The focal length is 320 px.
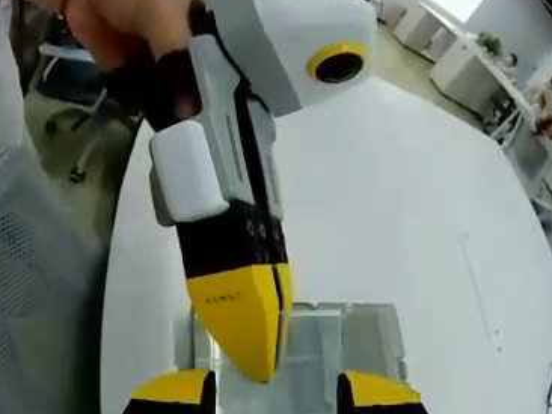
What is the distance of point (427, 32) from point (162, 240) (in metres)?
4.968

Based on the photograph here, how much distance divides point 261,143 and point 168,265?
0.202 m

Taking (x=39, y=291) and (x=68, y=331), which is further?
(x=68, y=331)

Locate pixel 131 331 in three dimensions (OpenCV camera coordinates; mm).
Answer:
(-132, 112, 254)

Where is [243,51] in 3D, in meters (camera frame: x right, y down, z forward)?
(-0.013, -0.062, 0.115)

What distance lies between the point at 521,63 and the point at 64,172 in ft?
22.649

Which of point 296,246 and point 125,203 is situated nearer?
point 125,203

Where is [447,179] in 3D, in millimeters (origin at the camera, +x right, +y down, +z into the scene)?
(380, -66, 637)

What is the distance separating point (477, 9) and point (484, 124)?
227.5 centimetres

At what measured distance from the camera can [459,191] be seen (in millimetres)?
633

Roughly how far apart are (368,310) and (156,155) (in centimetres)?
30.4

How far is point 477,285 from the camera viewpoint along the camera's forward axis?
485 mm

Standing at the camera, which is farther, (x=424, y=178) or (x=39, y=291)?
(x=424, y=178)

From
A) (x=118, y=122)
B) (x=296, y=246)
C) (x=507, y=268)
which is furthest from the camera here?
(x=118, y=122)

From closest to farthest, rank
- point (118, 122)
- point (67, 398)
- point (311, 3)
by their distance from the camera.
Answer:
point (311, 3) < point (67, 398) < point (118, 122)

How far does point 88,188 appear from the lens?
1065 mm

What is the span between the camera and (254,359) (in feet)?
0.354

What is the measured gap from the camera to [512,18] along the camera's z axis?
146.13 inches

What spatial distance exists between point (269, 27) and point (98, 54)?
98mm

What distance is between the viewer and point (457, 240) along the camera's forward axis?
530mm

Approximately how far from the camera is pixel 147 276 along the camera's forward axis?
29.0 centimetres

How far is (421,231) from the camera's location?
496 mm

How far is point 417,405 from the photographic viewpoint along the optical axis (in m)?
0.069
